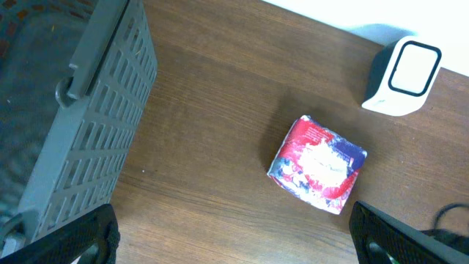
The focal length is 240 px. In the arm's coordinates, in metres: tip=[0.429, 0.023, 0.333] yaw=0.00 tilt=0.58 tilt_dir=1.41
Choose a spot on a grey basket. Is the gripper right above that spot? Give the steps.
Grey basket: at (78, 59)
Going straight down, the gripper lands at: (215, 172)
Error right in the image: about -0.105 m
Error up in the image: about 0.092 m
Image right, in the arm's axes = (cos(yaw), sin(yaw)) = (cos(0.00), sin(0.00)) = (1.000, 0.000)
Image up, in the arm's axes = (-sin(yaw), cos(yaw)) = (0.000, 1.000)
Move = error right * image right + error up * image up = -0.105 * (1.000, 0.000) + 0.092 * (0.000, 1.000) = (-0.105, 0.092) m
New position = tip + move = (0.429, 0.023) + (-0.105, 0.092) = (0.324, 0.115) m
Length of the move = sqrt((-0.105)^2 + 0.092^2) = 0.140 m
Lined up (within 0.02 m)? 0.140 >= 0.02, so no
